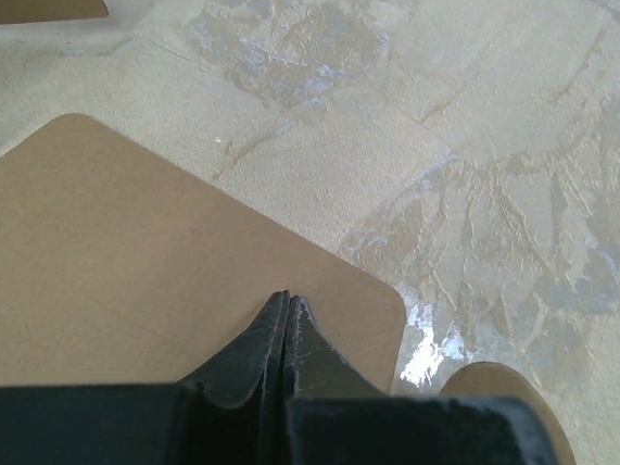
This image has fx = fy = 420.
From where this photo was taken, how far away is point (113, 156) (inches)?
7

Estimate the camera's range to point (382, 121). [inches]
8

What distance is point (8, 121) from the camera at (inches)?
7

